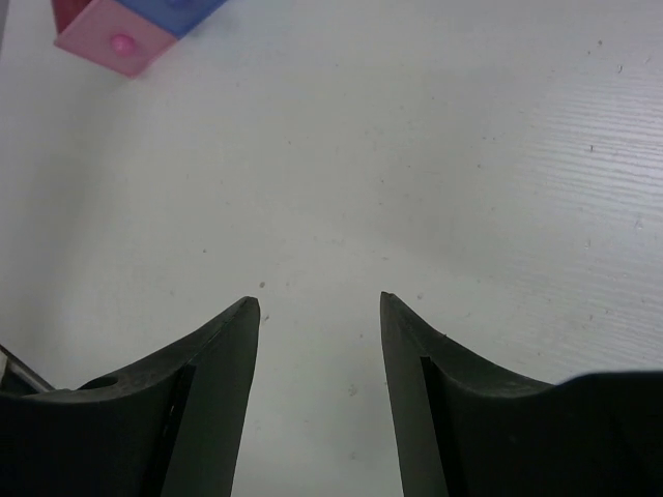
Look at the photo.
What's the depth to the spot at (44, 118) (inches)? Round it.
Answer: About 20 inches
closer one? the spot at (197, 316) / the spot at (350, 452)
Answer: The spot at (350, 452)
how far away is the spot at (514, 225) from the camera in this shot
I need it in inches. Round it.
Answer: About 10 inches
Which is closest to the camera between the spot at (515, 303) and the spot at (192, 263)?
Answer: The spot at (515, 303)
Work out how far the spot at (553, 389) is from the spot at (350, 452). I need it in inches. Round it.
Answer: About 11 inches
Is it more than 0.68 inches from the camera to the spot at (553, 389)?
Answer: Yes
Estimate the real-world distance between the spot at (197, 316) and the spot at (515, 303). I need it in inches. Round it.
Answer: About 10 inches
